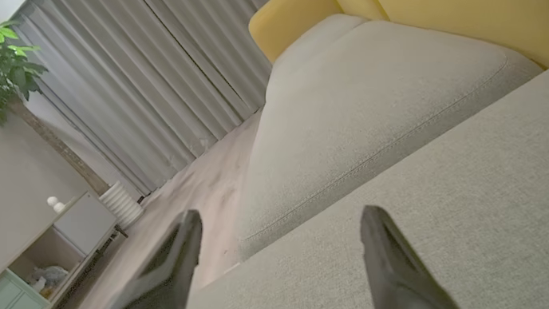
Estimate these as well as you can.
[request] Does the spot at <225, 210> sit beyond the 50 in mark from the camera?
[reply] Yes
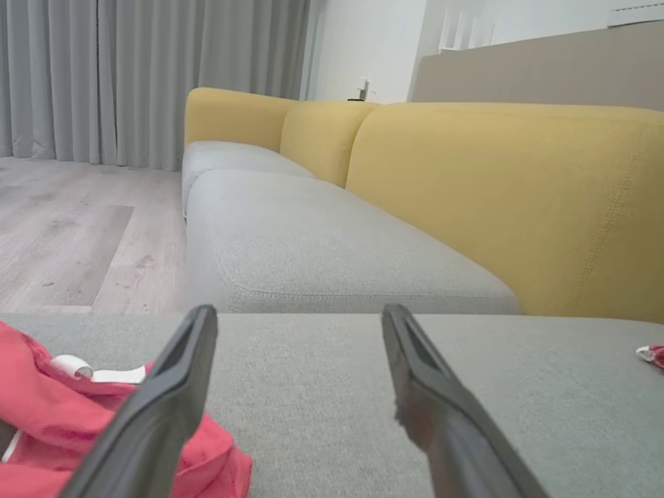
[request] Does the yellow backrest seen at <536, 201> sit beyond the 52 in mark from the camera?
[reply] No
